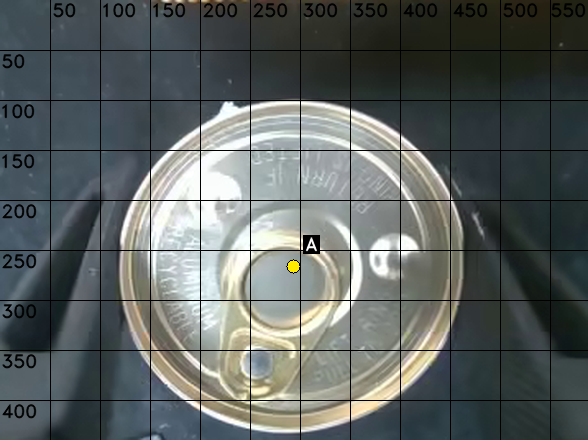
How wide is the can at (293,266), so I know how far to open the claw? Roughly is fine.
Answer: 71 mm
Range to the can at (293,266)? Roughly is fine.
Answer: 108 mm
